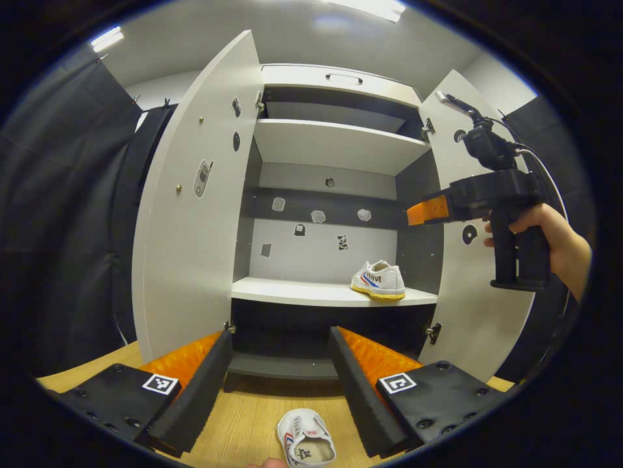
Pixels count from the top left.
Q1. Compute the depth of the point at 178,146 in camera coordinates.
A1. About 15.6 cm.

Q2. Estimate how far from the lens the point at 402,106 is.
A2. About 52.1 cm.

Q3. What's the 3D distance the point at 350,275 to the point at 302,356?
A3. About 35.9 cm.

Q4. Which is nearest the camera out of the point at 396,297 and the point at 302,356?
A4. The point at 396,297.

